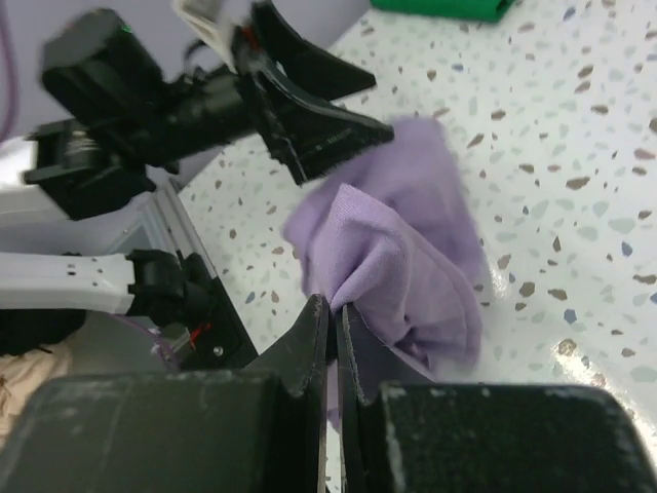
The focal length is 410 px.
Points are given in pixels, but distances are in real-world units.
**Give me the direct distance from the spot at pixel (x=429, y=426) to the spot at pixel (x=59, y=321).**
approx. 77.8 centimeters

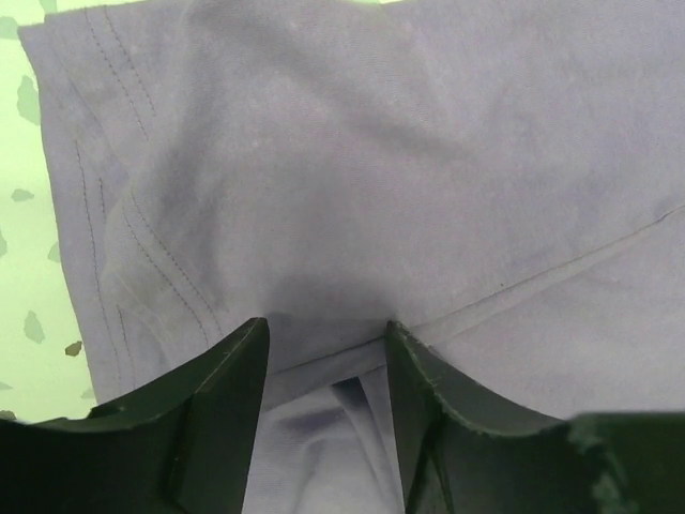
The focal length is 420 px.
**Give me the direct distance from the spot at pixel (x=35, y=315) to the spot at pixel (x=270, y=184).**
approx. 11.4 centimeters

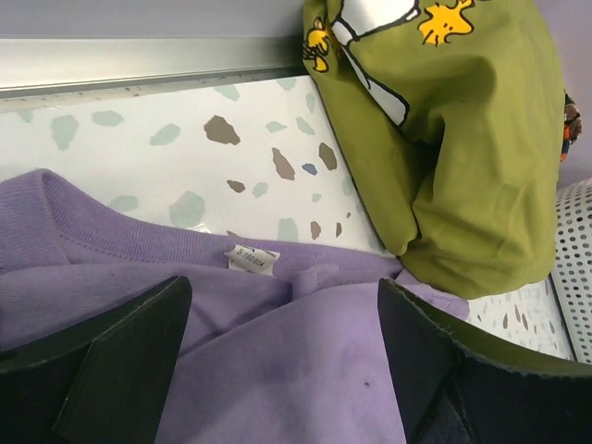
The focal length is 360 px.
**Give me the direct distance from the spot at pixel (x=196, y=303) to the spot at pixel (x=148, y=167).**
approx. 6.1 centimeters

